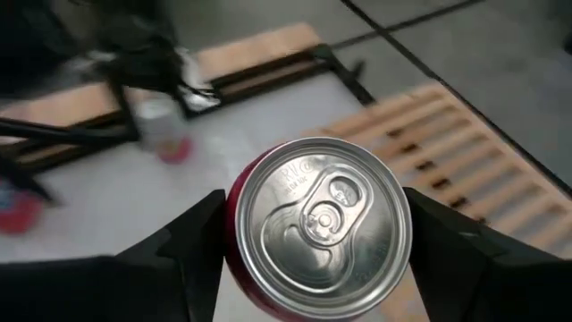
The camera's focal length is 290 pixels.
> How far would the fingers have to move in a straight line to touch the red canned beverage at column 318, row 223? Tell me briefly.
About 19mm from the red canned beverage at column 318, row 223.
